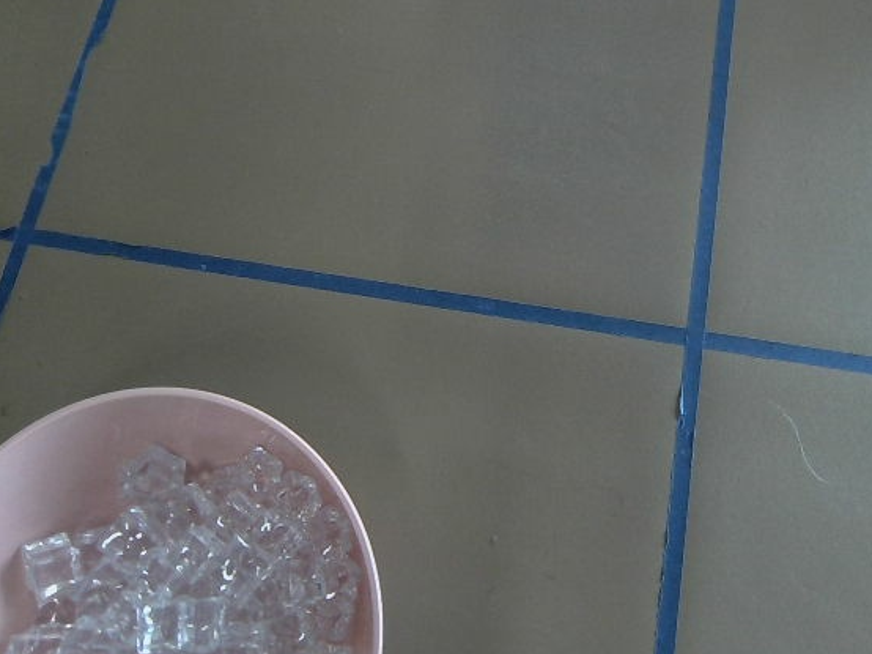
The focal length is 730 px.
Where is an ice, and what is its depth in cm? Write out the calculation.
Pixel: (51, 558)
Endpoints: (39, 541), (63, 590)
Span in pixels = sqrt((63 - 39)**2 + (590 - 541)**2) = 55 px
Physical span ~ 2.6 cm
Depth = focal length * physical span / span in pixels = 730 * 2.6 / 55 = 34.5 cm
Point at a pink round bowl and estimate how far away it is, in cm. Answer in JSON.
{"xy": [57, 467], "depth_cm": 33.4}
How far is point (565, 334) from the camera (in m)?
0.415
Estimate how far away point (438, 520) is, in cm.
39.0
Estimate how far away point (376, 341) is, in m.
0.416
